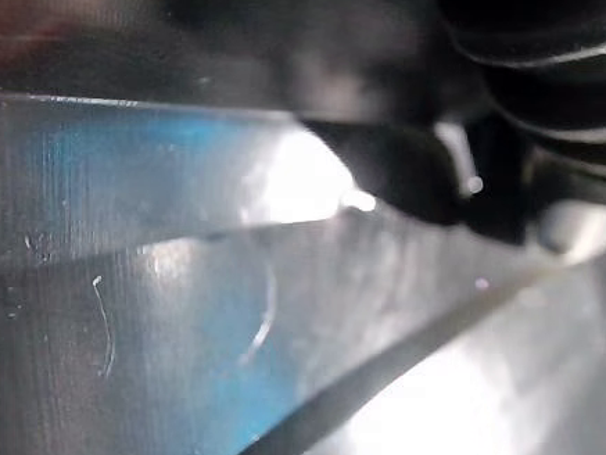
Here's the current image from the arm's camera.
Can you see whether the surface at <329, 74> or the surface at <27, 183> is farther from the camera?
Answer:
surface at <329, 74>
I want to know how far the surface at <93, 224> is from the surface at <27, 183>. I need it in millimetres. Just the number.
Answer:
11
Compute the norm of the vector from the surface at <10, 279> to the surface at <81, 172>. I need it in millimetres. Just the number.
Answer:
20
